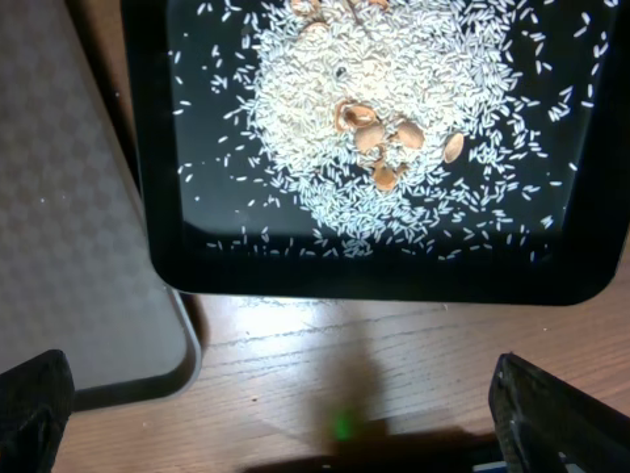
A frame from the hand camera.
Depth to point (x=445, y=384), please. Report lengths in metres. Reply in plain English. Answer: Around 0.334 metres.
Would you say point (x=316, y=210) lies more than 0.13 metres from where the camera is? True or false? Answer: True
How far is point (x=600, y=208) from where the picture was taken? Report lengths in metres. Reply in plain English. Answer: It's roughly 0.268 metres from the lens.
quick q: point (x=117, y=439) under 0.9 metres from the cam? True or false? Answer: True
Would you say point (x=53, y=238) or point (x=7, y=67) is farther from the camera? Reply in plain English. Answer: Point (x=53, y=238), I'd say.
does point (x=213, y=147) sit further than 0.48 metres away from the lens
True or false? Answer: False
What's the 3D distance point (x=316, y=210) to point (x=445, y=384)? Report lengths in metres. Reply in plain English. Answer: ~0.170 metres
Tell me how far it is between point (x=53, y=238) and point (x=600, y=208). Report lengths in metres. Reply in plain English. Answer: Looks like 0.358 metres.
